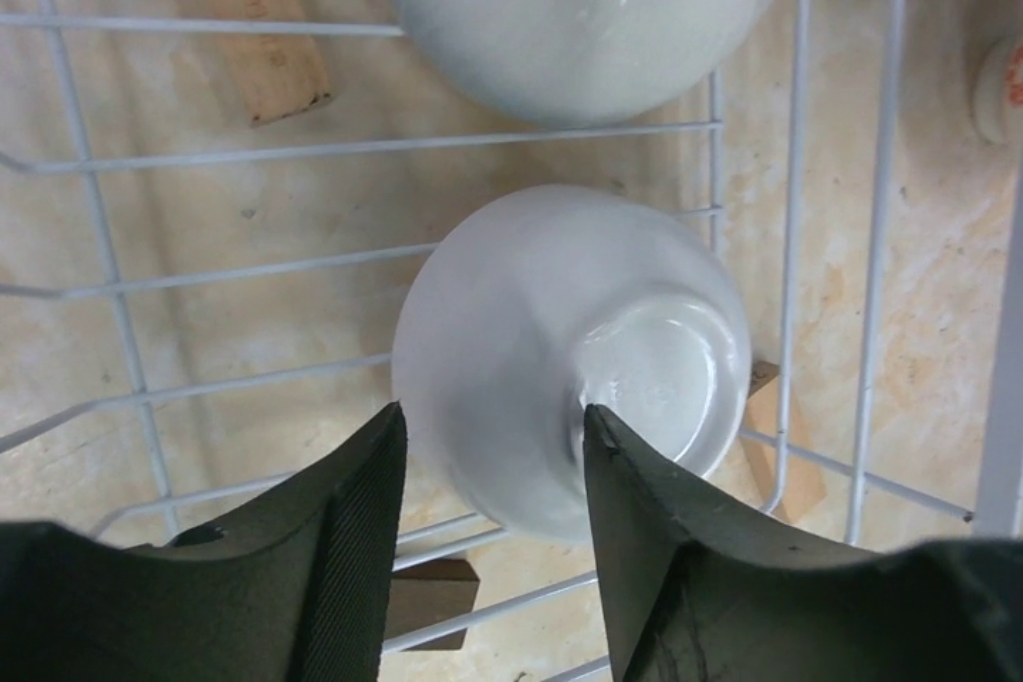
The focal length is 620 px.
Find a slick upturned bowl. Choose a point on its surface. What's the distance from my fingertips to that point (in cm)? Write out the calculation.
Where the fingertips would meet: at (496, 421), depth: about 14.9 cm
Slick upturned bowl: at (509, 313), depth: about 14.7 cm
Forward = object depth - fingertip depth = 14.7 - 14.9 = -0.2 cm
Right of the fingertips: about 0.3 cm
Down from the fingertips: about -2.6 cm
Straight-line distance = sqrt(forward^2 + right^2 + down^2) = sqrt((-0.2)^2 + 0.3^2 + (-2.6)^2) = 2.6 cm
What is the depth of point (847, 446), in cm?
30.9
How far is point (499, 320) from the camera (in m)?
0.148
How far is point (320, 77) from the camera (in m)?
0.170
